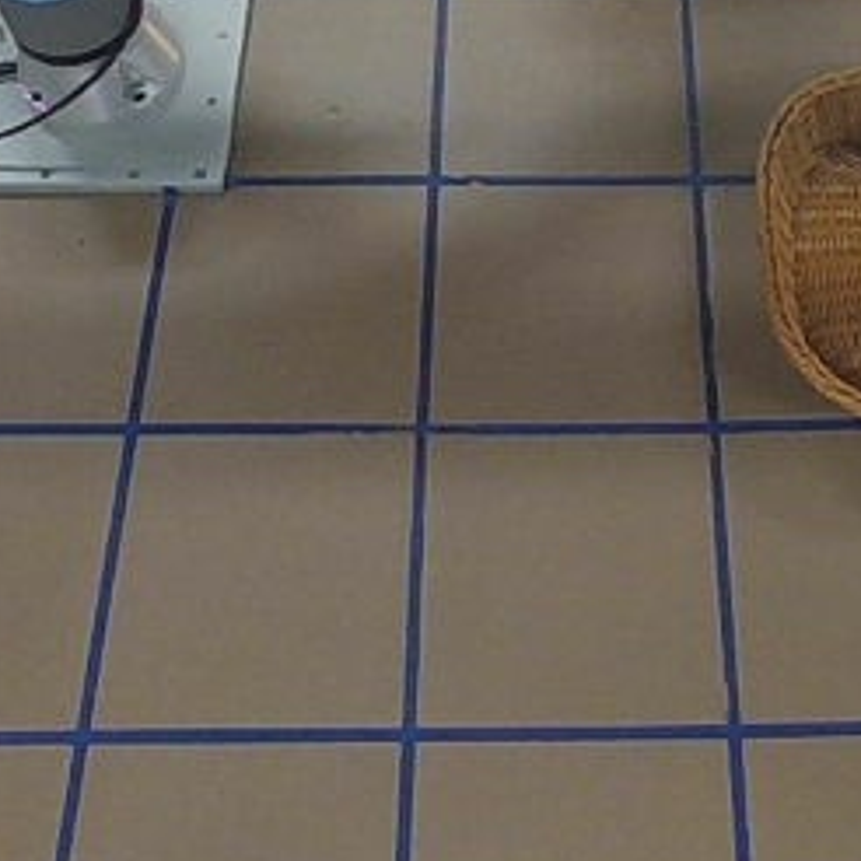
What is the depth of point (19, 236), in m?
1.15
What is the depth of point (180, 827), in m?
0.92
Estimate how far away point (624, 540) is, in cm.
101.7
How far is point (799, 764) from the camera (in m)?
0.93
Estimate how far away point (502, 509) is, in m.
1.03
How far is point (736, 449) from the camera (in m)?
1.05
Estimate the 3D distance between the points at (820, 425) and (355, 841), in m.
0.47
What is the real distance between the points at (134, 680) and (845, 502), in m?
0.56
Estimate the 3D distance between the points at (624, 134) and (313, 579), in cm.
48.9
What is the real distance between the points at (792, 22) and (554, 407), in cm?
46.8
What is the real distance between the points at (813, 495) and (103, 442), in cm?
57.9
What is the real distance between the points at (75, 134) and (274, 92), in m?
0.18
